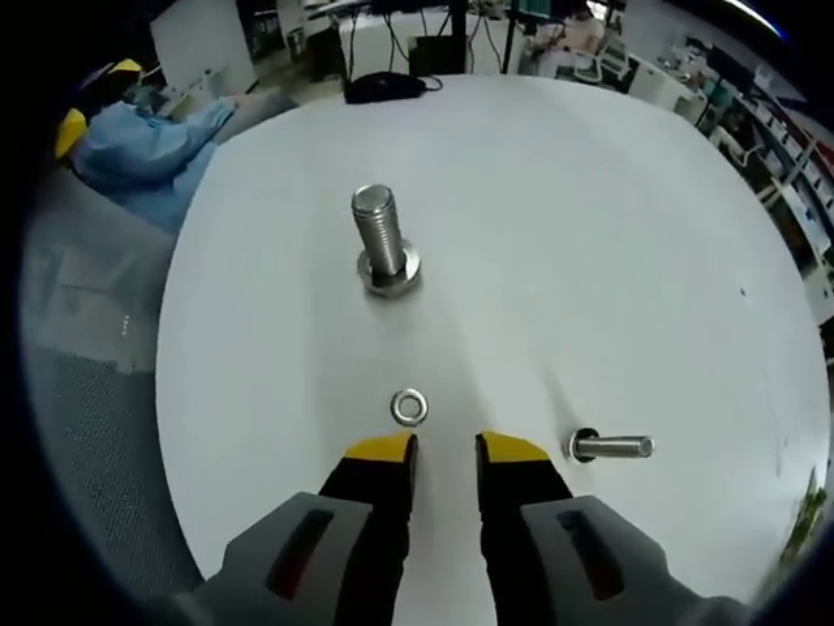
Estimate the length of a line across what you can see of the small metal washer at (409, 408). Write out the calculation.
Physical span ≈ 1.9 cm
Edges: (391, 408), (428, 408)
Apparent span = 428 − 391 = 37 px
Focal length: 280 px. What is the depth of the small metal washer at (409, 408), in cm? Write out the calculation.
Depth = focal length × physical span ÷ apparent span = 280 × 1.9 ÷ 37 = 14.4 cm
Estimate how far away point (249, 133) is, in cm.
28.3
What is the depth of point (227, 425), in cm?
12.7
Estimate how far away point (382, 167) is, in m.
0.215
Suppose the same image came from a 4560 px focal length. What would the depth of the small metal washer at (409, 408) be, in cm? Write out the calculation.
Depth = focal length × physical span ÷ apparent span = 4560 × 1.9 ÷ 37 = 234.2 cm
